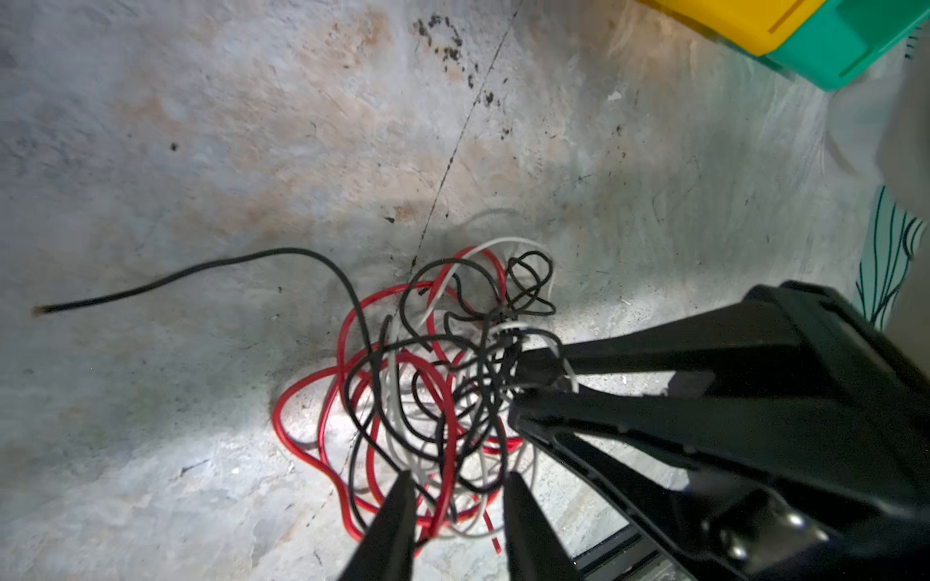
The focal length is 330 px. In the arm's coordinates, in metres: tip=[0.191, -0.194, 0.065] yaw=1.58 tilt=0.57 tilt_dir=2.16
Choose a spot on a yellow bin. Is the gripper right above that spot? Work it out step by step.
Yellow bin: pixel (757, 22)
Going straight down, the gripper lands at: (438, 464)
Gap right in the image ~ 0.201 m
Gap up in the image ~ 0.176 m
Image right, in the arm's axes = (cos(yaw), sin(yaw)) = (cos(1.58), sin(1.58)) = (-0.009, 1.000)
Image up, in the arm's axes = (-sin(yaw), cos(yaw)) = (-1.000, -0.009)
Move = gap right * image right + gap up * image up = 0.201 * (-0.009, 1.000) + 0.176 * (-1.000, -0.009) = (-0.178, 0.199) m
Goal = tip + move = (0.191, -0.194) + (-0.178, 0.199) = (0.013, 0.005) m
Length of the move = sqrt((-0.178)**2 + 0.199**2) = 0.267 m
Lined up (within 0.02 m)? 0.267 >= 0.02, so no
